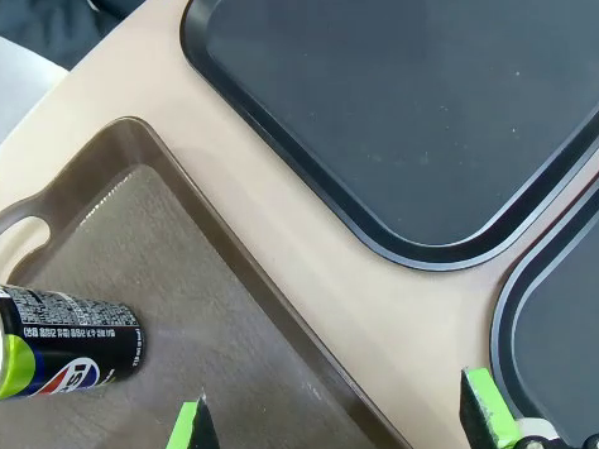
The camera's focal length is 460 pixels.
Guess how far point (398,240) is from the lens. Approximately 240 mm
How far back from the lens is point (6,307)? Approximately 152 mm
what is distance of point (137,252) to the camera Approximately 267 mm
